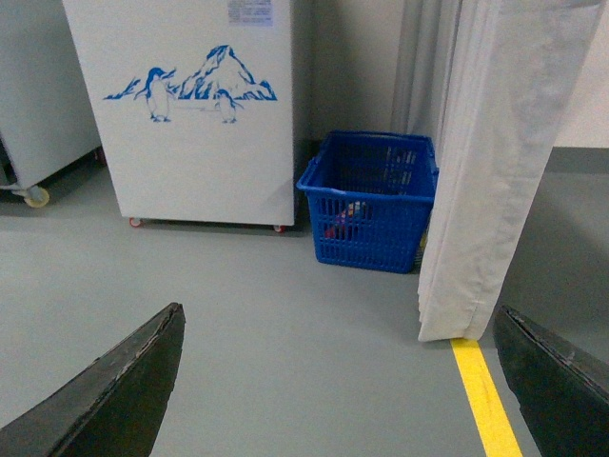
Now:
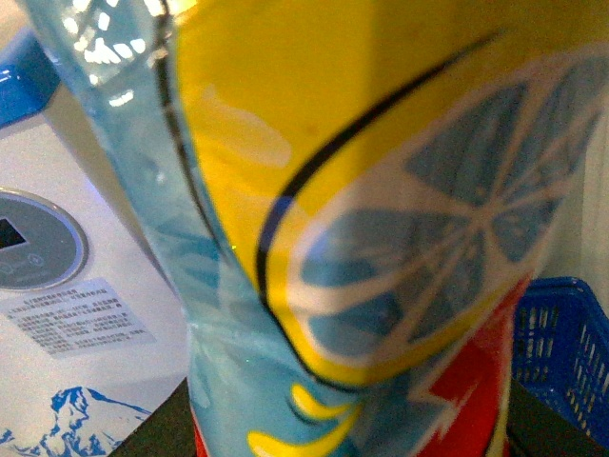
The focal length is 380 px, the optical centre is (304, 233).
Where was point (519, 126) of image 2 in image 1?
out of view
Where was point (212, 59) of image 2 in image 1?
out of view
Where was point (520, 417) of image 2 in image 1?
on the gripper
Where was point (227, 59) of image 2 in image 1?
out of view
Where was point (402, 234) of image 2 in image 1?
out of view
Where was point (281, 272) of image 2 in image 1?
out of view
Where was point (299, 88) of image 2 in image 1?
out of view
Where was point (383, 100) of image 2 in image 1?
out of view
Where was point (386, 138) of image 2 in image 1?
out of view
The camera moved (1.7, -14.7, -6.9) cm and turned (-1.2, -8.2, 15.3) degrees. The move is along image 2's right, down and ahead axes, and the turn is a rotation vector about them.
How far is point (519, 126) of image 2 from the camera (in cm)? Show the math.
In image 1: out of view, so can't triangulate
Depth ≈ 7.1 cm
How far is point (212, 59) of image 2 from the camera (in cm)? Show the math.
In image 1: out of view, so can't triangulate
Depth ≈ 5.5 cm
